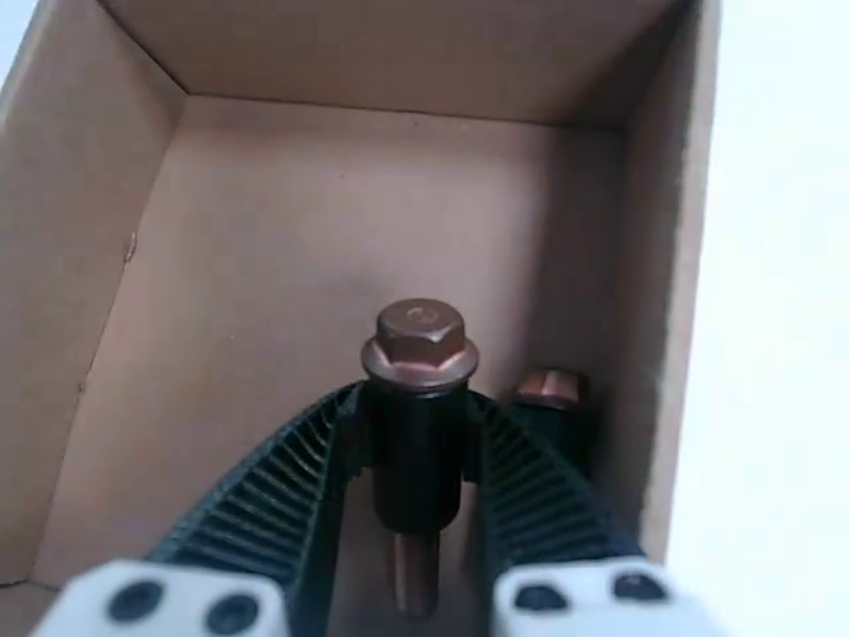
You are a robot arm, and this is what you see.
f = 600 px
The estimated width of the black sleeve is 2 cm.
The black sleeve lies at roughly 12 cm from the camera.
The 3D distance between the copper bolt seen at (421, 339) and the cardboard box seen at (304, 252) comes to 7 cm.
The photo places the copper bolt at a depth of 11 cm.
